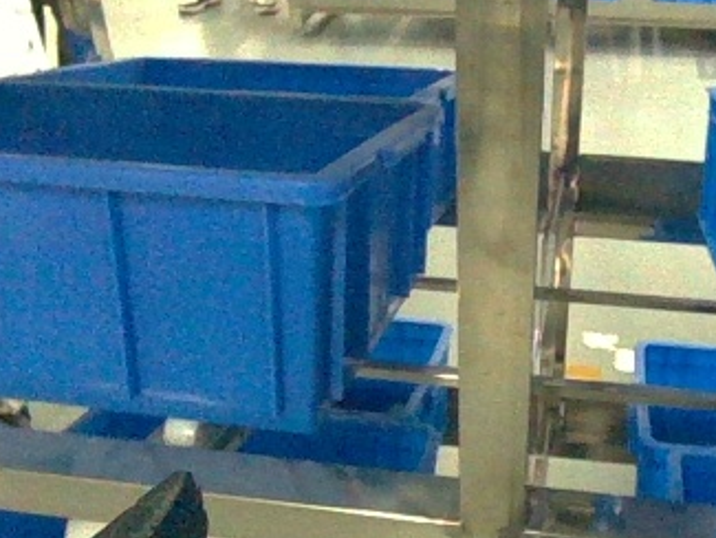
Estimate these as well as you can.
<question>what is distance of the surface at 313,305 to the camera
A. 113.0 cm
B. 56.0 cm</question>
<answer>B</answer>
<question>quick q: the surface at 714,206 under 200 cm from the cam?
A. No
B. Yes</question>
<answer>B</answer>
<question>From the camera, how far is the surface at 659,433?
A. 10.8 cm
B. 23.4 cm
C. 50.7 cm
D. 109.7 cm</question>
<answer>D</answer>
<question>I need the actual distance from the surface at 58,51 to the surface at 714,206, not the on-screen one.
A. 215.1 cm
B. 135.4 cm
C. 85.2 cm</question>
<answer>C</answer>
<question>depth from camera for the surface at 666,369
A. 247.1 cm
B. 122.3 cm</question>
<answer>B</answer>
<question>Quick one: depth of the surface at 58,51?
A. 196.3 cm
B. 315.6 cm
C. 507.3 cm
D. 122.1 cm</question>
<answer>D</answer>
